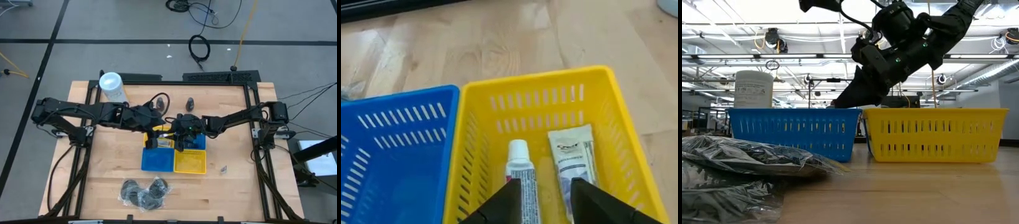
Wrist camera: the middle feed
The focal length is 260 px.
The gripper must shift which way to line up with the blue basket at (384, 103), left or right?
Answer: Left
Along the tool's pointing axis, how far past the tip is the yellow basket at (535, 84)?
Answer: 100 millimetres
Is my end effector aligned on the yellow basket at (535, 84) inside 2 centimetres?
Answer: No
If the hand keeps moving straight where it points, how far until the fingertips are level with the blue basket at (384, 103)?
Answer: 108 millimetres
